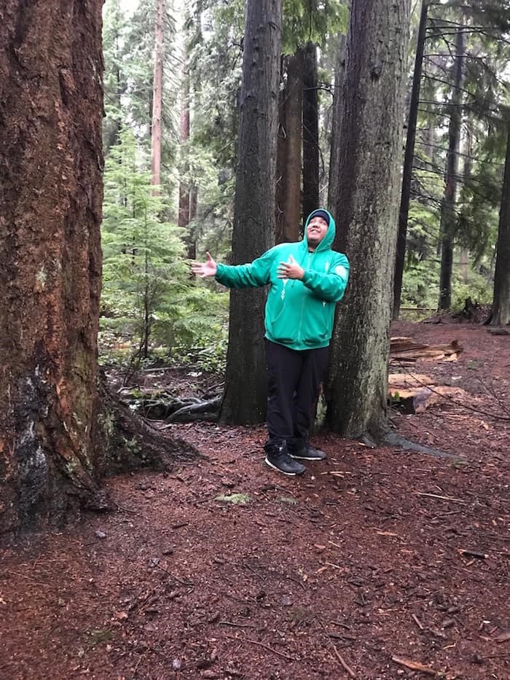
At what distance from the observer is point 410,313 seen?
1994 centimetres

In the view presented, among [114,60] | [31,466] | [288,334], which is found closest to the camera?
[31,466]

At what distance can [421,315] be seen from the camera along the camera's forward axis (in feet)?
63.3

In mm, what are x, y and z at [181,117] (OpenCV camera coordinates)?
(-3329, -10102, 22547)

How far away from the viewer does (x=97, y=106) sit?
2789 mm

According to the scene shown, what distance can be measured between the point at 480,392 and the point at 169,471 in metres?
5.35

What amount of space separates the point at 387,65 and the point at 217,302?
4.59 meters

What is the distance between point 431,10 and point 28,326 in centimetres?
1618

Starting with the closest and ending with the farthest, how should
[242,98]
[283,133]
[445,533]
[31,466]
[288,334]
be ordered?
[31,466]
[445,533]
[288,334]
[242,98]
[283,133]

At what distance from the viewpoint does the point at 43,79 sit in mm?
2467

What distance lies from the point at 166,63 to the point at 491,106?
1432 cm

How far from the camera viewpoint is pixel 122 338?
1000cm

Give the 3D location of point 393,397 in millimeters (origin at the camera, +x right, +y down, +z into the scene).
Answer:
(1739, 725, 6246)

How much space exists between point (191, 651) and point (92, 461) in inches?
50.9

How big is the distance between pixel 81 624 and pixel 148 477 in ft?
4.67

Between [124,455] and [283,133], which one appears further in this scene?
[283,133]

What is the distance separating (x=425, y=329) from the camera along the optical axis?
13500 millimetres

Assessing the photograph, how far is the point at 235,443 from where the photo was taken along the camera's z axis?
4.77 metres

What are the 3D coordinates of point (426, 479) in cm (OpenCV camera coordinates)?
(144, 117, 416)

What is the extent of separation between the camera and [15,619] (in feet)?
6.51

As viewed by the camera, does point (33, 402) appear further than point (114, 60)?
No

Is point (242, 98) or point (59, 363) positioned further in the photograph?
point (242, 98)

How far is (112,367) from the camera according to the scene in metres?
7.96
